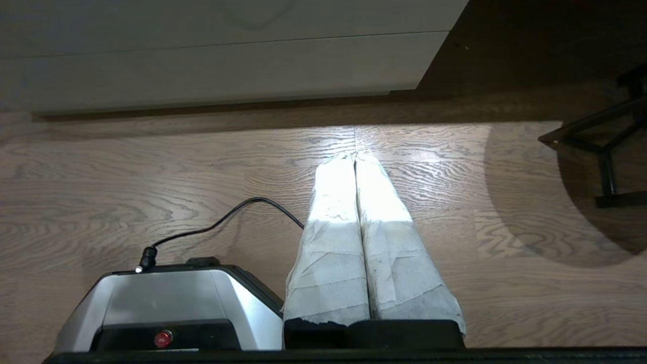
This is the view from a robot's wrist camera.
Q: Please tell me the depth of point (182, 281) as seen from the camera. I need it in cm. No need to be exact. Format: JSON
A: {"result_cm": 59}
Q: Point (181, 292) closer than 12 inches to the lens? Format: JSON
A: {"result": false}
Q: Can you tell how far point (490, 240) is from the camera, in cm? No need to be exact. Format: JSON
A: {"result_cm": 82}
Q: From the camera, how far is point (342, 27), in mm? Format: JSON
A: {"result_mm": 505}
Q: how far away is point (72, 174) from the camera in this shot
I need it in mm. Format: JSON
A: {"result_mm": 902}
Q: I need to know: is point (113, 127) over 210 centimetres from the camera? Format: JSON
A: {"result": false}
